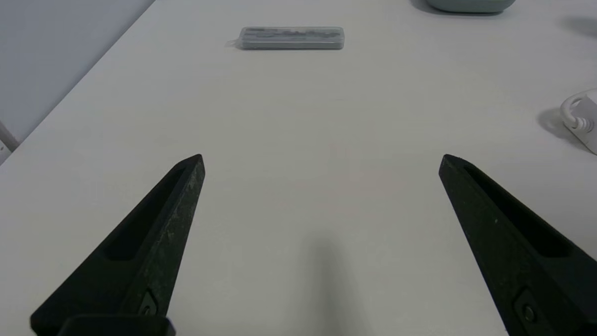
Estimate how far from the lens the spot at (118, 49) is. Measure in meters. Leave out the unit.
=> 0.402
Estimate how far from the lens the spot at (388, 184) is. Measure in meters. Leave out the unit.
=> 0.234
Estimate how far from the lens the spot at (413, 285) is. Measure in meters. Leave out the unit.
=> 0.181
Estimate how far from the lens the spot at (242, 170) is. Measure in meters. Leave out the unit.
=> 0.247
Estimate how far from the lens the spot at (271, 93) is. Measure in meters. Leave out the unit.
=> 0.324
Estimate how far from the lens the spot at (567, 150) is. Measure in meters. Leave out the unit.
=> 0.257
